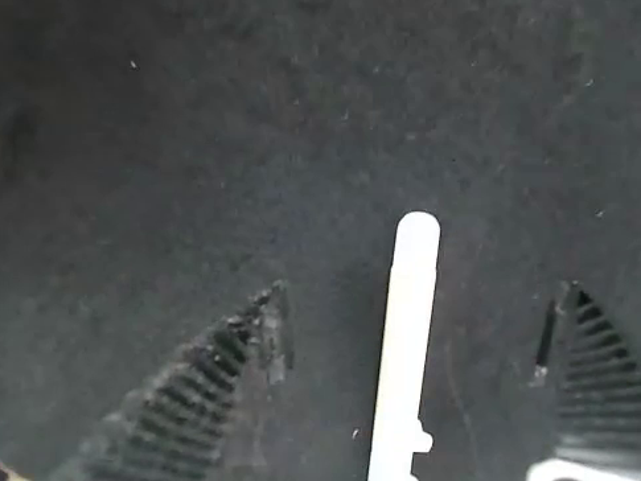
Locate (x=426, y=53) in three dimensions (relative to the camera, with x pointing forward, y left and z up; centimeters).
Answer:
(17.4, -3.1, 5.5)

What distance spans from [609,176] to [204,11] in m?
0.138

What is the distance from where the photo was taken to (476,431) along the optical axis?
0.210m

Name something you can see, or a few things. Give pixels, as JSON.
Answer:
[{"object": "cream pen", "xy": [402, 377]}]

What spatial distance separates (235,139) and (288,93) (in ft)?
0.066

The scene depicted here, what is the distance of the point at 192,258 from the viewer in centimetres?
17.6

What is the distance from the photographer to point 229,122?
169 millimetres

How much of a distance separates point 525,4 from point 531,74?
20mm

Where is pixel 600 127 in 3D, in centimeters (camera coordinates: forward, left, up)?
(19.0, -9.0, 3.6)

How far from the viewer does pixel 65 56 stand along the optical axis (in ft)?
0.516

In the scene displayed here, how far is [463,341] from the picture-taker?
0.201m

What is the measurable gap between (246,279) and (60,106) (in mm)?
69

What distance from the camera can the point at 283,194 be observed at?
0.580ft

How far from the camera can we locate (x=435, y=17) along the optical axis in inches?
6.67

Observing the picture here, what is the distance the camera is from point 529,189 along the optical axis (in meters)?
0.192
